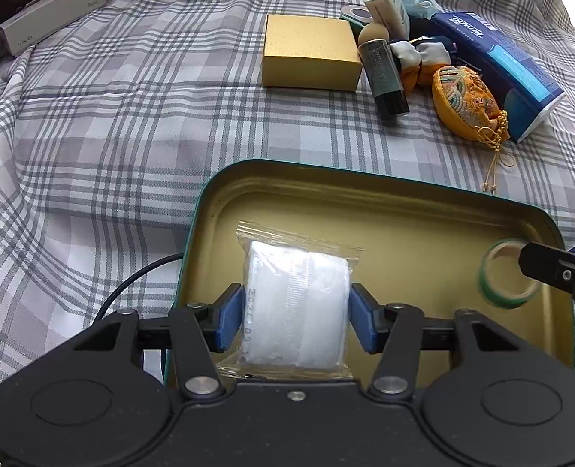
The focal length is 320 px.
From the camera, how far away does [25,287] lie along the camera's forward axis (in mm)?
145

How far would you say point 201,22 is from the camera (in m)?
0.32

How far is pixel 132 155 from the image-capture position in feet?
0.77

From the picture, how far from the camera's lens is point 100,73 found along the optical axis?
0.893ft

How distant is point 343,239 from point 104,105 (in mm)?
252

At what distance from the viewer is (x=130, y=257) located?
0.754 ft

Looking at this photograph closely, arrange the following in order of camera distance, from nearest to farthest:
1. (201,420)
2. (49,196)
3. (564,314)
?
(201,420) < (564,314) < (49,196)

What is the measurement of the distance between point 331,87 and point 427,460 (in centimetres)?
28.0

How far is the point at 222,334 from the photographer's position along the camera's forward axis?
10.3 centimetres

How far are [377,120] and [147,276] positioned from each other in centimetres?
22.8

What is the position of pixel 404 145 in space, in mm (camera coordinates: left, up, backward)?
(-99, 74, -251)

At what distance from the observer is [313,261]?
14.1 centimetres

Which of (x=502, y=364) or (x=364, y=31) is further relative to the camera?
(x=364, y=31)

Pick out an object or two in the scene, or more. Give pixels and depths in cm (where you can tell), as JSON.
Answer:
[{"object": "shallow gold-lined teal tin tray", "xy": [385, 210], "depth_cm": 23.0}, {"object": "clear-bagged white gauze roll", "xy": [295, 306]}]

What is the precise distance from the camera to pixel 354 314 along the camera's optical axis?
5.06 inches

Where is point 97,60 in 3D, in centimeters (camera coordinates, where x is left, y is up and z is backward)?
(22.2, 19.5, -28.2)

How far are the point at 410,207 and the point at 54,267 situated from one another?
26.7 cm

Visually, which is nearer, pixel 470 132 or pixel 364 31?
pixel 470 132
